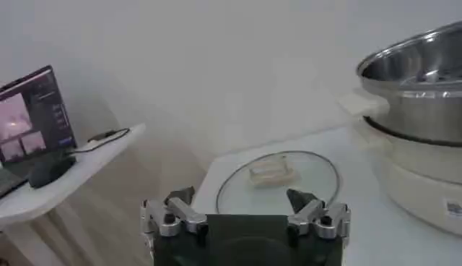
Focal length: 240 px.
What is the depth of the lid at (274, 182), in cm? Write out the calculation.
Real span ≈ 29.1 cm
Edges: (224, 182), (339, 182)
Span in the image = 339 - 224 = 115 px
Distance = focal length * real span / span in the image = 240 * 29.1 / 115 = 60.7 cm
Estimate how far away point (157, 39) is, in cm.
71.8
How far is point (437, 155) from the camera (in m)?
0.275
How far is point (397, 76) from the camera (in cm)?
42.4
